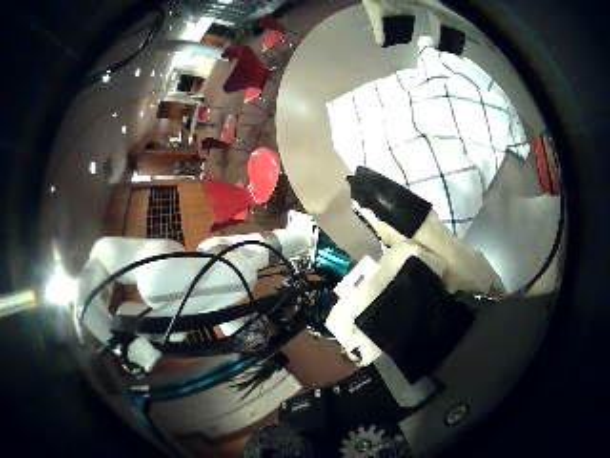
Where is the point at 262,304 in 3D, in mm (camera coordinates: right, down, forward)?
(-68, 136, 229)

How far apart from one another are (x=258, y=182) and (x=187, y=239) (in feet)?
8.708

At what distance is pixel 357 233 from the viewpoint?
0.293 m

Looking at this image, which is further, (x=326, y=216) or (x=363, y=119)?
(x=326, y=216)

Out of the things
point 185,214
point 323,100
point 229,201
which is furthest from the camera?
point 185,214

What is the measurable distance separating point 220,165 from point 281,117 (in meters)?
3.407

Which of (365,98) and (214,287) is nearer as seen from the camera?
(214,287)

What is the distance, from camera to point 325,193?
1.099 feet

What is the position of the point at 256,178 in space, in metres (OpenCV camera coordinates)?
(-0.378, -0.392, 1.160)

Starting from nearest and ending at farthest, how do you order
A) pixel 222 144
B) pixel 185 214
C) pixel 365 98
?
pixel 365 98 → pixel 222 144 → pixel 185 214

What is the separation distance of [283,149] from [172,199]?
4.295m

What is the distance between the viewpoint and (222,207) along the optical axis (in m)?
1.024

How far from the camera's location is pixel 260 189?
1133 mm

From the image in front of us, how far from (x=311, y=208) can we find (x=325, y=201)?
0.148ft

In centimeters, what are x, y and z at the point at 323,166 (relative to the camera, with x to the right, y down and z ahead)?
(5.0, -13.8, 33.0)

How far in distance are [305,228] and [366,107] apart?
0.372 metres

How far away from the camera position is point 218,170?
3158mm

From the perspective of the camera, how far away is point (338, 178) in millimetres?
307

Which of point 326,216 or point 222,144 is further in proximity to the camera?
point 222,144

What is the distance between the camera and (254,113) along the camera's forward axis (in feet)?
6.370

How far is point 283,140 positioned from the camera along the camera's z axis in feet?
1.344

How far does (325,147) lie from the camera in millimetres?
318

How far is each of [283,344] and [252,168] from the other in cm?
124.8
